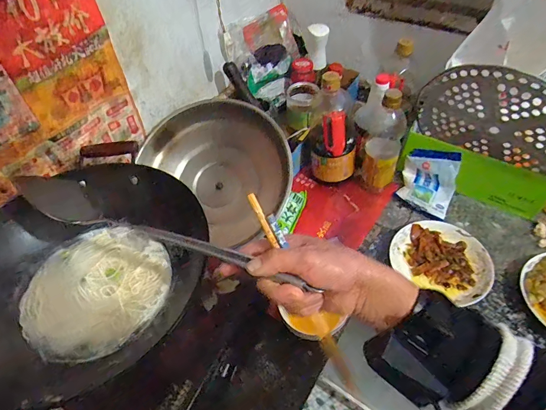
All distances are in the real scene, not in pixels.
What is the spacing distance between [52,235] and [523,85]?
830mm

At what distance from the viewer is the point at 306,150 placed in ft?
2.703

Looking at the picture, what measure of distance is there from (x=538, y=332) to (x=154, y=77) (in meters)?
0.863

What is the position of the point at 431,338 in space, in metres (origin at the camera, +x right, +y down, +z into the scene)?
(0.140, 0.118, 0.316)

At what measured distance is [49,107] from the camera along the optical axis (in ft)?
1.901

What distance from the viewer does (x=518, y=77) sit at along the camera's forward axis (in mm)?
594

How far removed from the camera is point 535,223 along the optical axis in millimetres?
764

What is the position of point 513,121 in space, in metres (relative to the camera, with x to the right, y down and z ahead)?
(0.454, -0.158, 0.673)

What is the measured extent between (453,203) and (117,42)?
76.4 centimetres

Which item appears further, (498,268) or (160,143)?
(160,143)

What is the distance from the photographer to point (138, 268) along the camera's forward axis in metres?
0.562

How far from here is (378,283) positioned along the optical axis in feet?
1.056

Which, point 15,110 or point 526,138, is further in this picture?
point 526,138

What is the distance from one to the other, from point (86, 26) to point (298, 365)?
2.147ft

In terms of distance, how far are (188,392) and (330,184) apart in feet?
1.759

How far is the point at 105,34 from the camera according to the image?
611 mm

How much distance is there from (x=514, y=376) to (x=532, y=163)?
57.6 cm

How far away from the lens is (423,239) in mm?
727

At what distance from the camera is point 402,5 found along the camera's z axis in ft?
2.843

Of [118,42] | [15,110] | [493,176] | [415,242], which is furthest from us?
[493,176]

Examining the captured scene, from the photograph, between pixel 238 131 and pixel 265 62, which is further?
pixel 265 62

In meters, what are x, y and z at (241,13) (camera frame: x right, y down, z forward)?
(-0.079, -0.477, 0.890)

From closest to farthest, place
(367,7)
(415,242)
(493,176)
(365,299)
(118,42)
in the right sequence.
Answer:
1. (365,299)
2. (118,42)
3. (415,242)
4. (493,176)
5. (367,7)
